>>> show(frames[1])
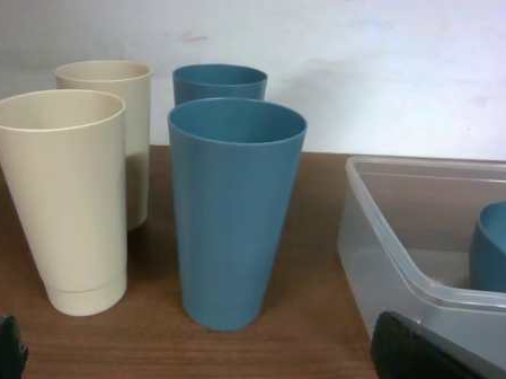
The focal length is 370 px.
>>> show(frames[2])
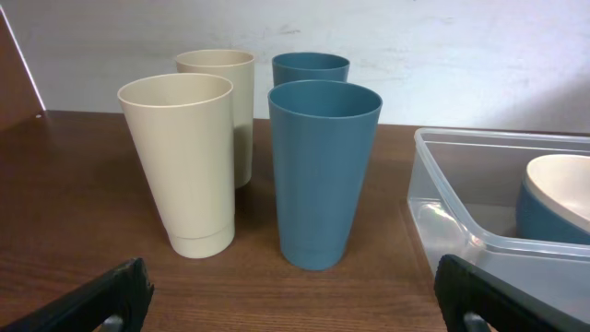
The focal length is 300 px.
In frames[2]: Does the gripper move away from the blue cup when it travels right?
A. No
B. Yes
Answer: A
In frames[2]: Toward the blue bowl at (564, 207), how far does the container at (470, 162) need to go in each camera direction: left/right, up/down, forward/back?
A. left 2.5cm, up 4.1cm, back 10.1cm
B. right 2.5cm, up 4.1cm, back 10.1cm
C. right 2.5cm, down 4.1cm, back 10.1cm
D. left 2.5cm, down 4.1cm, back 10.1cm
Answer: C
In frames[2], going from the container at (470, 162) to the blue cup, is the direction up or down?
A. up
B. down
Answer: A
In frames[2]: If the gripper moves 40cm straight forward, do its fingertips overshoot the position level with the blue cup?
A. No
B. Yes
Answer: B
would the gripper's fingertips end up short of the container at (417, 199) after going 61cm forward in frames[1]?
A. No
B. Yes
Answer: A
